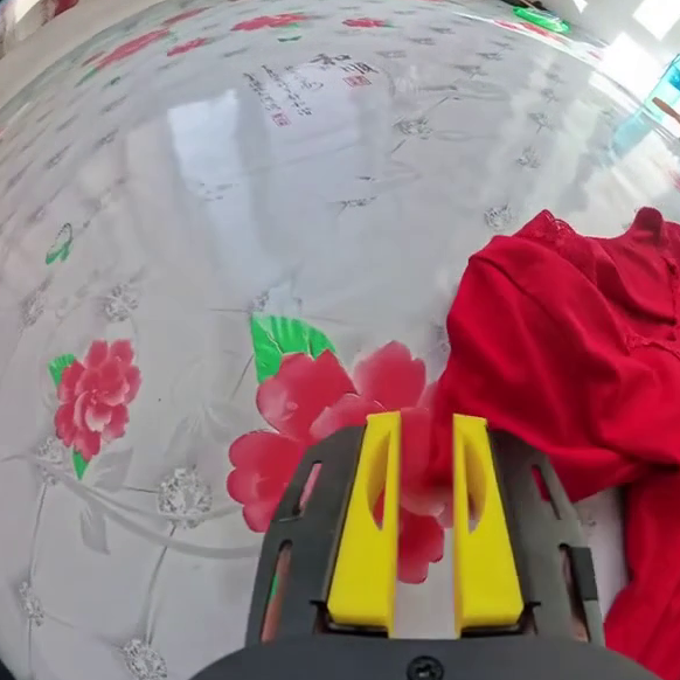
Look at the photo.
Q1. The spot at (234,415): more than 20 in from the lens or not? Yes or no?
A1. No.

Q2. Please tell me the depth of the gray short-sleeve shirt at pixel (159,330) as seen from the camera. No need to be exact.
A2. I can't see the gray short-sleeve shirt here.

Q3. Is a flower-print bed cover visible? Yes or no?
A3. Yes.

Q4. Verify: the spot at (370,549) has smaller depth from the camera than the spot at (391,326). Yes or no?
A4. Yes.

